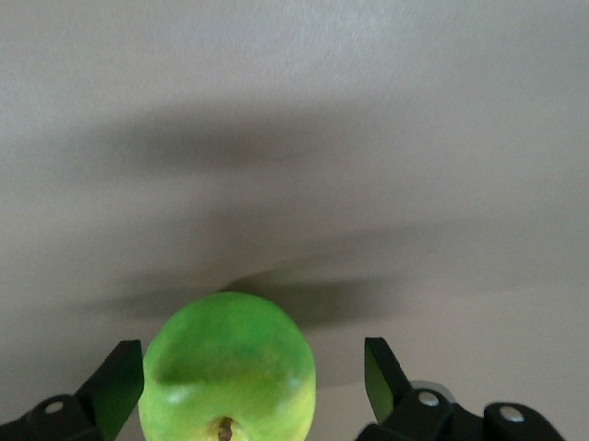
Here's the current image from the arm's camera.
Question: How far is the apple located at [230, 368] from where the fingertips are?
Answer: ~0.5 in

